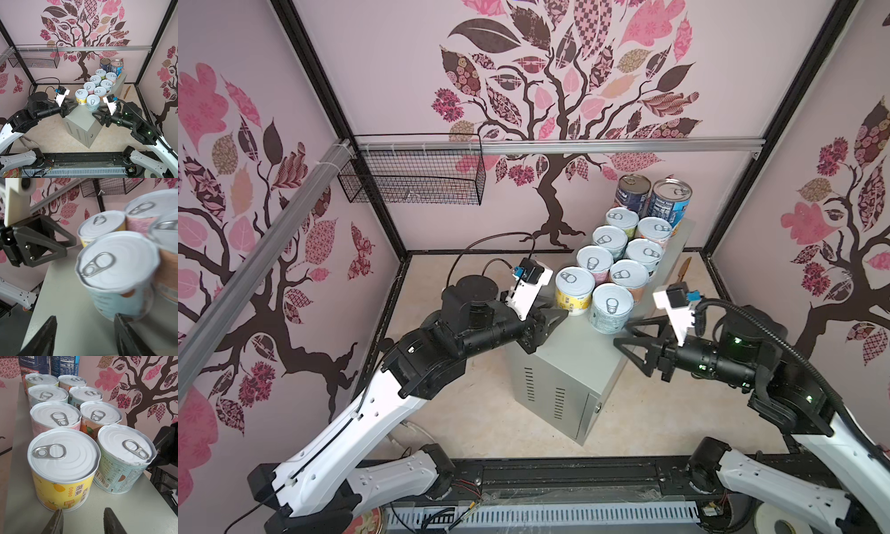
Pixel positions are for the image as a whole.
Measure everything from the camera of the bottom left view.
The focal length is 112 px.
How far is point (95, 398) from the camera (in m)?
0.23
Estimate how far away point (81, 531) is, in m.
0.12
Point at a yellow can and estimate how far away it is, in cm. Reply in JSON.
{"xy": [62, 469], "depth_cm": 10.2}
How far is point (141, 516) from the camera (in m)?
0.14
